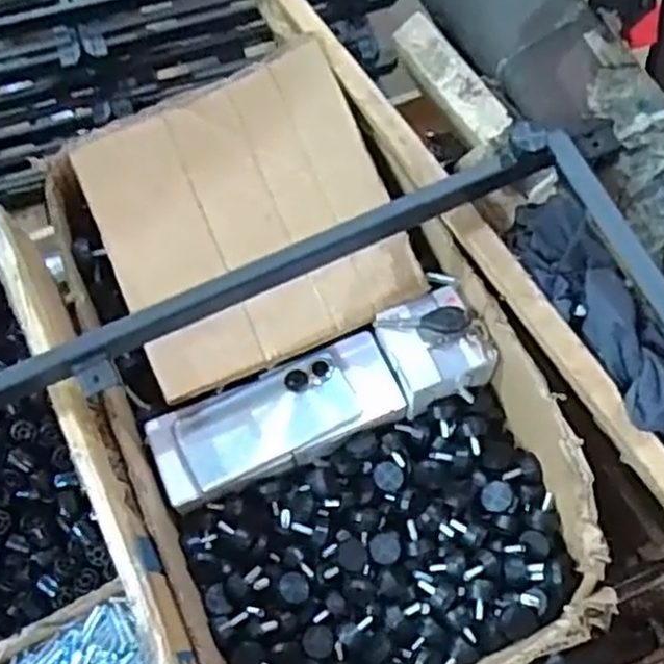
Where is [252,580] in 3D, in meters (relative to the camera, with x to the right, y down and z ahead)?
(-0.067, 0.211, 0.643)

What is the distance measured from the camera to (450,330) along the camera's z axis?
2.237ft

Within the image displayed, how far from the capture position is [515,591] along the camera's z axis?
0.64 meters

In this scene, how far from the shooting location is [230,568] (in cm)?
65.8

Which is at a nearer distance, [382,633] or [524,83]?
[382,633]

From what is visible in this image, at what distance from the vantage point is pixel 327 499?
0.68m

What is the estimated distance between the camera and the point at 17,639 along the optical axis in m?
0.62

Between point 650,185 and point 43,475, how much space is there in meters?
0.57

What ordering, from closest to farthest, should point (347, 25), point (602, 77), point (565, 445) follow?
point (565, 445)
point (602, 77)
point (347, 25)

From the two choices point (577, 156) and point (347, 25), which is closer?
point (577, 156)

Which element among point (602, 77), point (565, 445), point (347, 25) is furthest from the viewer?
point (347, 25)

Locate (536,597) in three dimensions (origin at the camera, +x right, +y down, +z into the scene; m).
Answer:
(0.169, 0.219, 0.621)

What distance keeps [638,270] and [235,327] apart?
13.02 inches

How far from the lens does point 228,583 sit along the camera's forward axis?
2.147ft

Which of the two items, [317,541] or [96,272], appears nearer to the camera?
[317,541]

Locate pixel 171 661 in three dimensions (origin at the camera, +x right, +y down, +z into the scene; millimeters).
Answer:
(-111, 228, 518)

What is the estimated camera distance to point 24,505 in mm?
674

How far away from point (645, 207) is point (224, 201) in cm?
36.4

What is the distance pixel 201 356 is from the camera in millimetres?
684

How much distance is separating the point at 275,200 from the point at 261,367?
15.7 cm

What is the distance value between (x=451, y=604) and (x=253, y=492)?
198mm

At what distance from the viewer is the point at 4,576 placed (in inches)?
26.51

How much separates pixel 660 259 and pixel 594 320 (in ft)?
0.23
